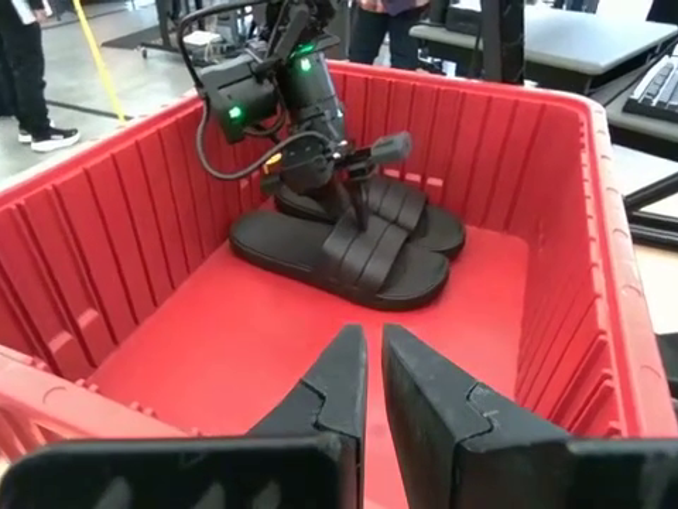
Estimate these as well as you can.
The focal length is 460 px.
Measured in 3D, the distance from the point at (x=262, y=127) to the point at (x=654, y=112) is 31 in.
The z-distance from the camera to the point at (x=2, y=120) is 116 in.
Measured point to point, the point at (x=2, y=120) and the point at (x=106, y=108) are 26 in apart.
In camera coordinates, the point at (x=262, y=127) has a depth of 19 in.
